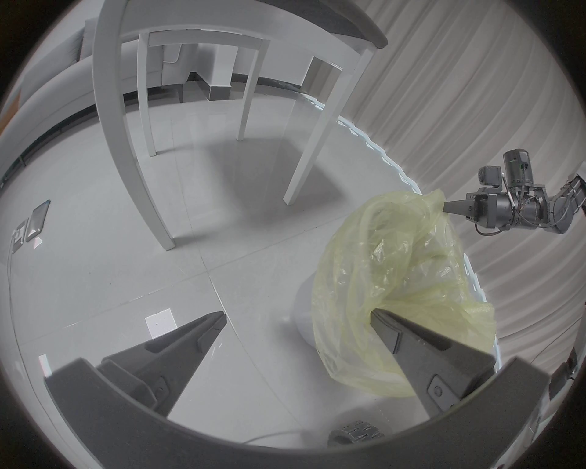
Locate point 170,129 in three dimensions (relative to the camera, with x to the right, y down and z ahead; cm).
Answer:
(-51.5, -44.4, 47.5)

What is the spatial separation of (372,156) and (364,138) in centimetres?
39.5

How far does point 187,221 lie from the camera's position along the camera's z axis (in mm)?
331

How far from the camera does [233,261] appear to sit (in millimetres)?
326

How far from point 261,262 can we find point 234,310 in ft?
0.39

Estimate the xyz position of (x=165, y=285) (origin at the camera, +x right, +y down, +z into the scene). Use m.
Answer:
(-0.251, 0.098, 0.247)

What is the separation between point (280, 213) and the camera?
1.438ft

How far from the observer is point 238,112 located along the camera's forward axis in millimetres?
723

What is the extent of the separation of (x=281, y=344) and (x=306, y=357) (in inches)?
2.31

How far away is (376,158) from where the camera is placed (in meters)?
1.07

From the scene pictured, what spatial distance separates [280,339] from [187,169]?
52.0 centimetres

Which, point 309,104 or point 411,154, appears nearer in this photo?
point 411,154

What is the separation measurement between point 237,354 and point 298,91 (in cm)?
242.6

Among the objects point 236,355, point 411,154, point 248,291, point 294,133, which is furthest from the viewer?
point 411,154

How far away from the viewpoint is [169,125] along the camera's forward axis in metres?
0.49

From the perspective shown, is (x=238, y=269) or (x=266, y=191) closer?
(x=238, y=269)

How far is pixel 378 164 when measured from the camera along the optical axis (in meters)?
1.01

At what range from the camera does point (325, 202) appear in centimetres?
53.2

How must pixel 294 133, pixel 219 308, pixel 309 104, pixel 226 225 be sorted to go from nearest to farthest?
pixel 219 308, pixel 226 225, pixel 294 133, pixel 309 104

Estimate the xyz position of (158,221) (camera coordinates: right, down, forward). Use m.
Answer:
(-0.231, -0.024, 0.217)

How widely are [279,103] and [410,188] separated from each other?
1252 mm

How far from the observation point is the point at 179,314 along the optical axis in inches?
9.21
